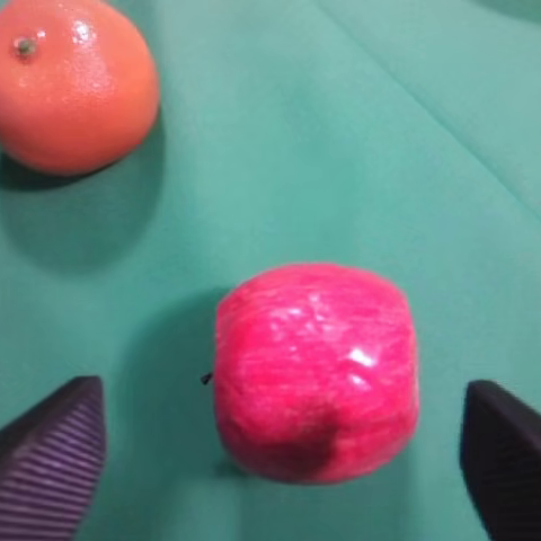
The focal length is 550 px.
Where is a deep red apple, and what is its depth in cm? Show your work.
Location: (317, 369)
Opposite edges: (316, 264), (316, 482)
Size in the image = 482 - 264 = 218 px
True size ≈ 6.5 cm
Depth = focal length × true size / size in the image = 550 × 6.5 / 218 = 16.4 cm
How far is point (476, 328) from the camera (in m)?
0.227
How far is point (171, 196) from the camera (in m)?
0.245
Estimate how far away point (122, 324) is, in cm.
23.7
